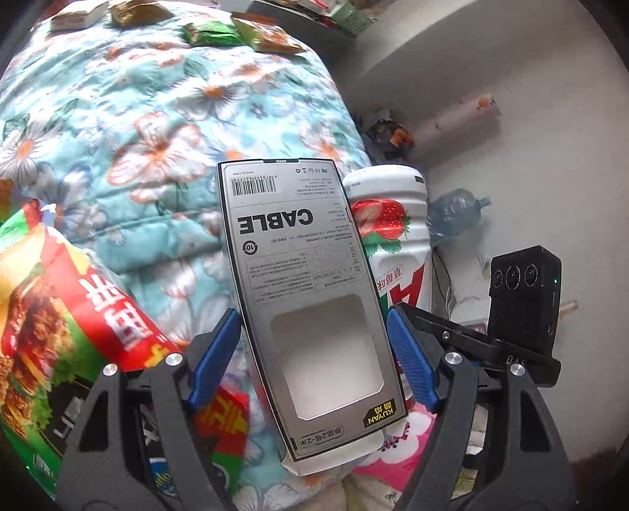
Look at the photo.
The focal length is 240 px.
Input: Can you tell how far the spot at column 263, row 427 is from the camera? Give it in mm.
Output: 134 millimeters.
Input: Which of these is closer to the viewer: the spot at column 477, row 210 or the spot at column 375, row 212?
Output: The spot at column 375, row 212.
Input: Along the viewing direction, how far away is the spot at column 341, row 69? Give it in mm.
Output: 1030 millimeters.
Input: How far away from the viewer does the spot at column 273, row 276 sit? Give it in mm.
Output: 126 millimeters.
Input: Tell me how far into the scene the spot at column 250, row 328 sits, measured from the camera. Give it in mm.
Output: 114 millimeters.
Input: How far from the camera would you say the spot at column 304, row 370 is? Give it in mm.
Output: 117 millimeters.
